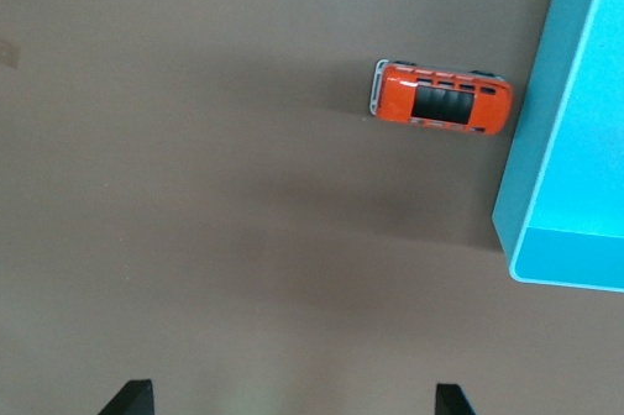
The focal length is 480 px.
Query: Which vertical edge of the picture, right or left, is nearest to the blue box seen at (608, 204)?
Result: Right
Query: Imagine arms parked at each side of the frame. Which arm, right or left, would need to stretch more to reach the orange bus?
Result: Left
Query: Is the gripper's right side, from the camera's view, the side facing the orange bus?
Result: Yes
